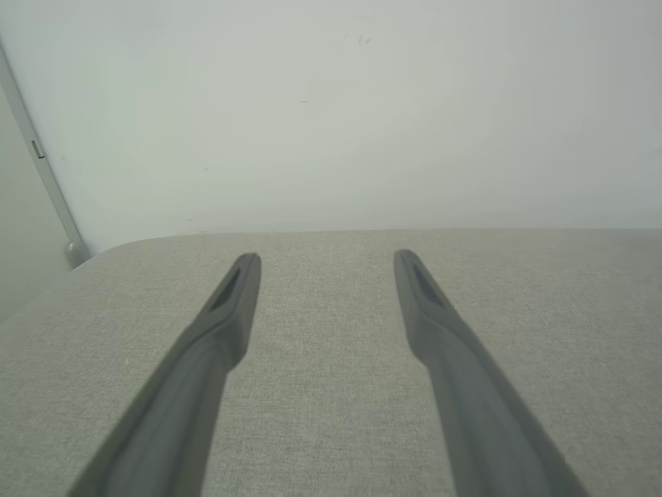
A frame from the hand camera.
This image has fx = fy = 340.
[request] Estimate the distance that separates the grey vertical strip at x=26, y=137 and point x=562, y=202. Use mm.
[reply] 1078
[request] how much deeper in the frame is point x=542, y=266 than point x=614, y=443
Use mm.
[reply] 169
[request] I'm trying to figure out if point x=562, y=202 or point x=354, y=384 is closer to the camera. Which?
[reply] point x=354, y=384
[request] What depth would a depth sensor at the camera report for the grey vertical strip at x=26, y=137? Use mm.
[reply] 668
[request] Next, the distance between point x=354, y=384 and point x=358, y=253. Use mm.
[reply] 199
[request] I need to know which is nearer the camera, point x=358, y=253 or point x=652, y=307.
[reply] point x=652, y=307
[request] camera to point x=301, y=311 distance pls
Use mm.
[reply] 328
